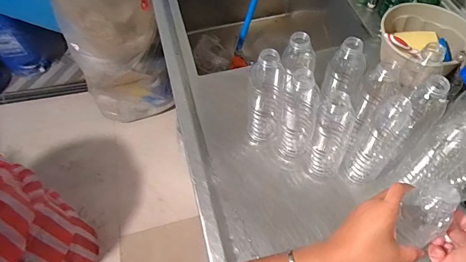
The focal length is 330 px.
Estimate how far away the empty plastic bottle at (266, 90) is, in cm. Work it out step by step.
Edges: (272, 48), (255, 144)
Physical size ≈ 16.5 cm
Size in pixels = √((272 − 255)² + (144 − 48)²) = 97 px
Depth = focal length × physical size / size in pixels = 330 × 16.5 / 97 = 56.1 cm
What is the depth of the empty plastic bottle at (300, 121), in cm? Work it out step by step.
Edges: (308, 69), (285, 162)
Physical size ≈ 15.9 cm
Size in pixels = √((308 − 285)² + (162 − 69)²) = 96 px
Depth = focal length × physical size / size in pixels = 330 × 15.9 / 96 = 54.7 cm
